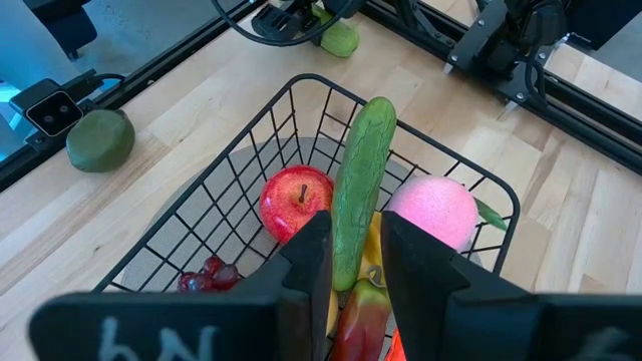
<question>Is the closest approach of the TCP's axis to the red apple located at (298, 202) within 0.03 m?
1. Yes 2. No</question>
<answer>2. No</answer>
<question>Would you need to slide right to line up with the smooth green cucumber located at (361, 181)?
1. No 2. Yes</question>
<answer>2. Yes</answer>
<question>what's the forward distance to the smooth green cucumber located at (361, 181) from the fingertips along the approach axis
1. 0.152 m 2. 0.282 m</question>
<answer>1. 0.152 m</answer>
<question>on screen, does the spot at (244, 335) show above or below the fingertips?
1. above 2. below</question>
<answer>2. below</answer>
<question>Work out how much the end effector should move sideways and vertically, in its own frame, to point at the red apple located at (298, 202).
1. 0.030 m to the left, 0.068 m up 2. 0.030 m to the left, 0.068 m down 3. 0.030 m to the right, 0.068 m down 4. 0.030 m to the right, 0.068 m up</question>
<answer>2. 0.030 m to the left, 0.068 m down</answer>
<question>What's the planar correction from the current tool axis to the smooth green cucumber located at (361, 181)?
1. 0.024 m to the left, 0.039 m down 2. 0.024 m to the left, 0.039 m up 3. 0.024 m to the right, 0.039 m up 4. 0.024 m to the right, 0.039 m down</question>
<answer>4. 0.024 m to the right, 0.039 m down</answer>
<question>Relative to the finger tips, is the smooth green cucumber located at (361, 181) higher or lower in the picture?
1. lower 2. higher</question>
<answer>2. higher</answer>
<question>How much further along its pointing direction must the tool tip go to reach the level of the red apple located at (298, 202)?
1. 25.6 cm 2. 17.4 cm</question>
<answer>2. 17.4 cm</answer>
